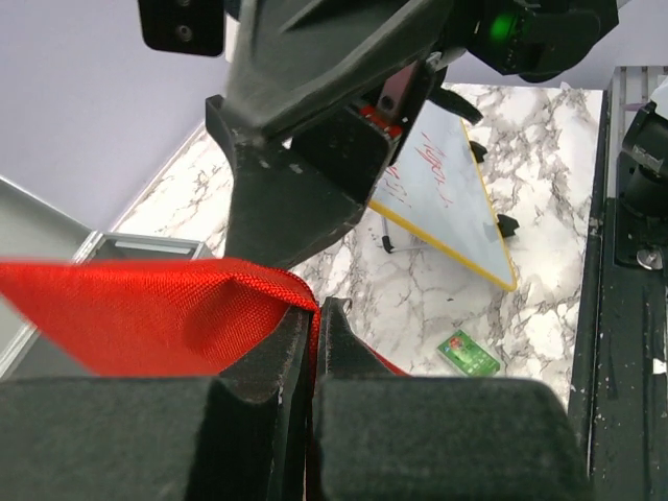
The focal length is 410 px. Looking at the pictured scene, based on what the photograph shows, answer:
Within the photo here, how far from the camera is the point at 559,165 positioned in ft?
1.938

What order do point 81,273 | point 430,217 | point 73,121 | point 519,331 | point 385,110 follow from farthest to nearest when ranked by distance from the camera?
point 73,121 > point 519,331 > point 430,217 > point 385,110 > point 81,273

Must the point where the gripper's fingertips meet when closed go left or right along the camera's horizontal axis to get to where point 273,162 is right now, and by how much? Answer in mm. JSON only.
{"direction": "left", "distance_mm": 23}

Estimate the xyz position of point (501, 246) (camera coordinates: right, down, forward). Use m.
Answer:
(0.199, -0.011, 0.494)

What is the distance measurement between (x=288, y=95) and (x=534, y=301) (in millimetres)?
460

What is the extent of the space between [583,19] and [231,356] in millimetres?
242

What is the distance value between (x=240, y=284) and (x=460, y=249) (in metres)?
0.322

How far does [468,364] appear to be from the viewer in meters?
0.428

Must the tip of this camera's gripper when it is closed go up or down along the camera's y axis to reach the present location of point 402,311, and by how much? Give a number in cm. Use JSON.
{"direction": "down", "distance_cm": 5.0}

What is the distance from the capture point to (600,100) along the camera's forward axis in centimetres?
65.6

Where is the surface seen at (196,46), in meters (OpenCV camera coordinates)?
(-0.075, -0.112, 0.217)

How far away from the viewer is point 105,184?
0.691 m

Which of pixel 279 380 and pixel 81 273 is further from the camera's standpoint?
pixel 81 273

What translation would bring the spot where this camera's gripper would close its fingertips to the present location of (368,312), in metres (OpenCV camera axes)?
(0.046, 0.052, 0.361)

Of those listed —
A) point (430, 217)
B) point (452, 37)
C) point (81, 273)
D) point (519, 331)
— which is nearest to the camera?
point (81, 273)

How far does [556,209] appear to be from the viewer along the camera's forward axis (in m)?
0.547

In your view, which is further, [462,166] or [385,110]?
[462,166]

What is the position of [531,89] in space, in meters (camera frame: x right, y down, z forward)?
(0.339, -0.290, 0.707)

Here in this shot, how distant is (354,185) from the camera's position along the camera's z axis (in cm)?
18.8

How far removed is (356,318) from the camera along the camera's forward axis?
508mm

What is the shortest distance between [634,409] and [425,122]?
1.277 ft

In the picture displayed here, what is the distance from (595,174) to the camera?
56.7cm

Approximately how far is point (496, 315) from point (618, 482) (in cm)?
18.6

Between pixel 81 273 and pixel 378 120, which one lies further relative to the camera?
pixel 378 120

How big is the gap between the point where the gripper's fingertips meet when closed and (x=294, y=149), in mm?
88

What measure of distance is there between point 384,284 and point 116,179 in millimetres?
510

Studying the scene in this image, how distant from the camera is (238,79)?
94 millimetres
